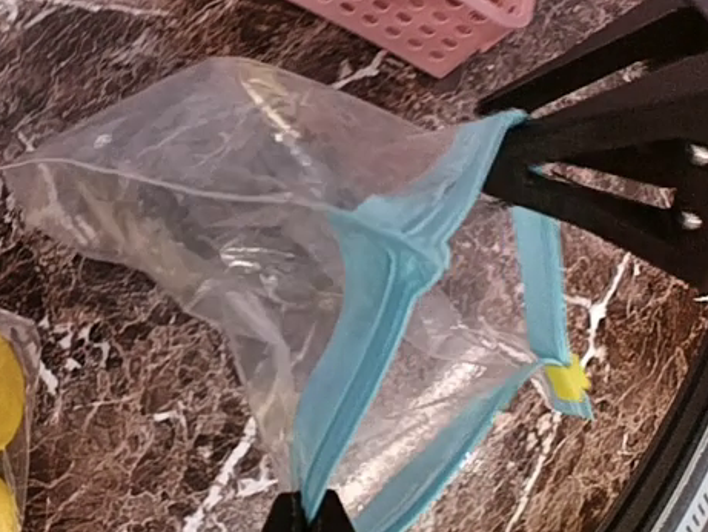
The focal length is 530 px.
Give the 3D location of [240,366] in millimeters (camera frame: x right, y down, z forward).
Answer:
(-53, 48, 242)

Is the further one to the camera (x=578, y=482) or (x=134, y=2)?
(x=578, y=482)

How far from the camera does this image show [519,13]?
0.788 ft

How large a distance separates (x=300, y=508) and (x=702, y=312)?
0.424 metres

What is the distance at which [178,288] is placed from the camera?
234 millimetres

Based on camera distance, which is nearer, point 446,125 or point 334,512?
point 334,512

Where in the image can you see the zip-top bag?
[232,216]

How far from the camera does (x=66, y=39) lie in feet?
0.770

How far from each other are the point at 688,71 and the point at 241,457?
0.234 metres

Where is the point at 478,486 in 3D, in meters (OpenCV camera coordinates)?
(0.073, 0.126, 0.281)

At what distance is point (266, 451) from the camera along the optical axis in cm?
24.3

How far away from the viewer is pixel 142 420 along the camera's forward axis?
0.224m

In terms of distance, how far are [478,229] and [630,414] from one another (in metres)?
0.180

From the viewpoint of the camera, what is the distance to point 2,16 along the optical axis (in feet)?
0.727

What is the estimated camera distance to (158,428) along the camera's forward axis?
0.741 feet

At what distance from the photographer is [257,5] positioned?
0.278 m

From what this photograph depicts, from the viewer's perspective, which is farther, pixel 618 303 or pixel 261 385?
pixel 618 303

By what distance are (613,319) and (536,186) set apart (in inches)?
9.36
